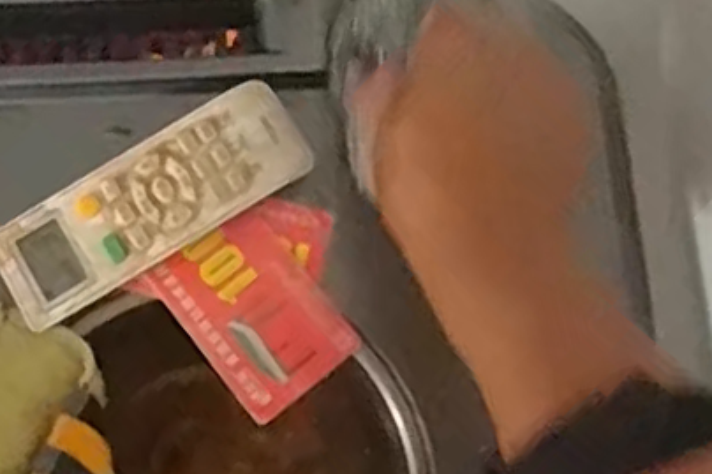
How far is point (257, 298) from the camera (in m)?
0.417
